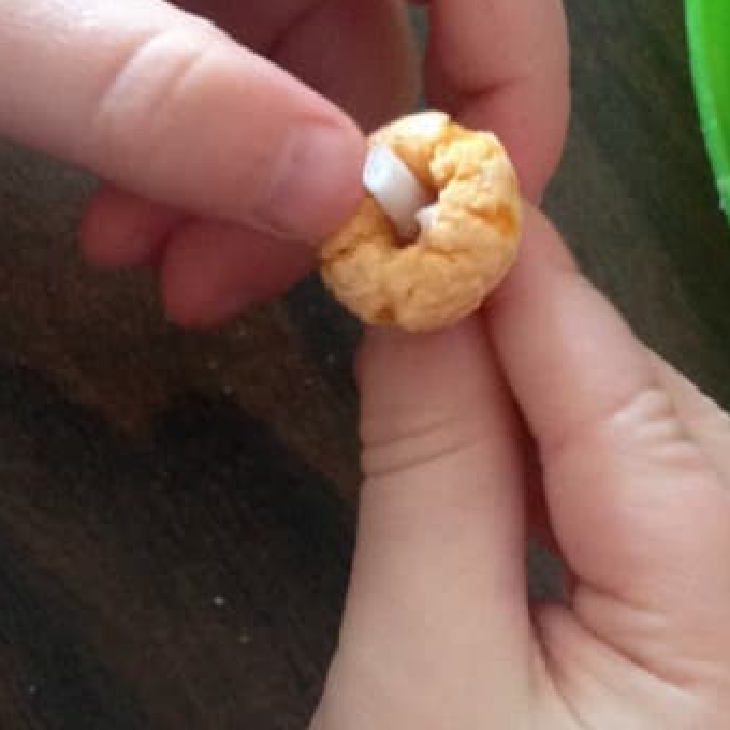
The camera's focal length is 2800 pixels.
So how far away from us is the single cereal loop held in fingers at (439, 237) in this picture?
~20.9 centimeters

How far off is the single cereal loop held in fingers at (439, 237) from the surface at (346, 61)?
~4.3 centimeters

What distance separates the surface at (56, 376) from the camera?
~27.0 centimeters

